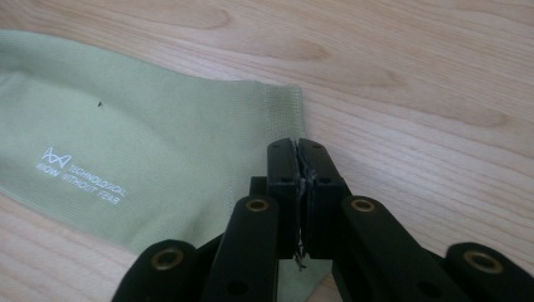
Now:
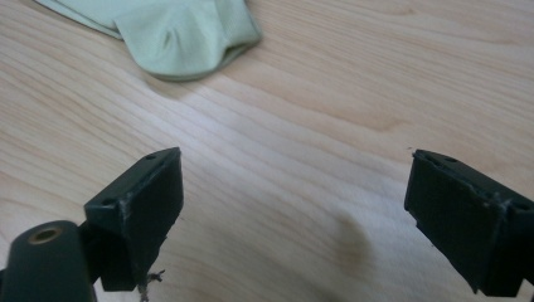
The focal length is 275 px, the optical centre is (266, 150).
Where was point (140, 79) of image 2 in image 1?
out of view
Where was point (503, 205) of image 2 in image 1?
on the gripper
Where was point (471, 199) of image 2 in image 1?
on the gripper
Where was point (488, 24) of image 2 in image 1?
out of view
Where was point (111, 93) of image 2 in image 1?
out of view
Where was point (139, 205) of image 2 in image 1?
on the gripper
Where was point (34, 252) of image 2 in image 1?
on the gripper
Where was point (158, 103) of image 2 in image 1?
out of view
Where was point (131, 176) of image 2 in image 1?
on the gripper
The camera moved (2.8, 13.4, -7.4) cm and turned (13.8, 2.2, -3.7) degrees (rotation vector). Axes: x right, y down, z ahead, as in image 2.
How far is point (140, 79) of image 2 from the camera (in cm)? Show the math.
Match in image 1: out of view, so can't triangulate
Depth: about 15.3 cm
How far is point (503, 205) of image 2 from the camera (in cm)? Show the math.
Match in image 1: it moves with the camera, so can't triangulate
Depth: about 6.1 cm
